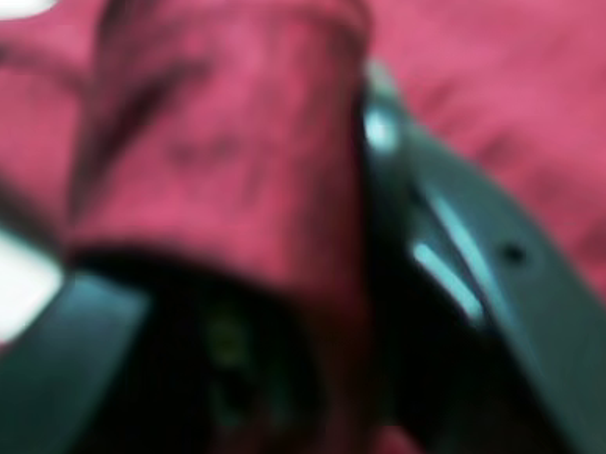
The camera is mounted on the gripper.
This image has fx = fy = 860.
[INFO] real distance pixel [517, 157] to pixel [483, 340]: 18 centimeters
[INFO] sensor-to-pixel [517, 157] distance: 25 centimeters
[INFO] real distance pixel [515, 107] to pixel [63, 100]: 14 centimeters
[INFO] distance from camera to pixel [501, 373]: 7 centimeters
[INFO] measured depth of pixel [586, 226]: 24 centimeters
[INFO] pixel [525, 140] distance from viewpoint: 25 centimeters
[INFO] estimated depth of pixel [483, 340]: 8 centimeters
